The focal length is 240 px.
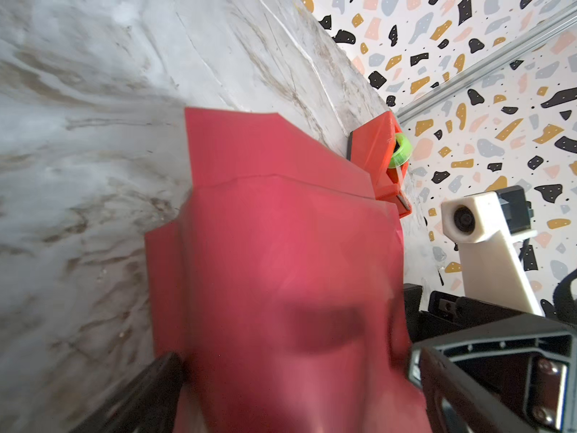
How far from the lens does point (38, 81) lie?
4.92 inches

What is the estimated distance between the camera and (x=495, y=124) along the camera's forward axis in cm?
58.0

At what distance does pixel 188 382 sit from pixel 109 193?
9.7 centimetres

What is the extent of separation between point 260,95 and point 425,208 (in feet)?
1.94

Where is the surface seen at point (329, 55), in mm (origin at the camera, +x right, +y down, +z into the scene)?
(72, -256, 422)

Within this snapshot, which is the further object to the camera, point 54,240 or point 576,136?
point 576,136

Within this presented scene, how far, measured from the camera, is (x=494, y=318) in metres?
0.14

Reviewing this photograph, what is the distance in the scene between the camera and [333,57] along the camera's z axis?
430 millimetres

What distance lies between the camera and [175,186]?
0.514ft

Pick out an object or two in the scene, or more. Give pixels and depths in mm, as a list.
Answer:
- red-orange tape dispenser [380, 157]: 305 mm

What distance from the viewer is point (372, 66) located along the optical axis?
1.881 ft

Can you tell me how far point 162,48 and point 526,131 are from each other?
2.420 ft

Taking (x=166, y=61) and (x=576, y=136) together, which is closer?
(x=166, y=61)

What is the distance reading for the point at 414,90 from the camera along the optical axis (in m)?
0.66

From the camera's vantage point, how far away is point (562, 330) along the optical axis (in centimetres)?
10.6

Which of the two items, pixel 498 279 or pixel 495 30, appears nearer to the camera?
pixel 498 279

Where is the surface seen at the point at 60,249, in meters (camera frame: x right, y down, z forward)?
(-0.099, 0.014, 0.111)

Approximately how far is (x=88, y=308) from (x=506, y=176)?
0.76 meters
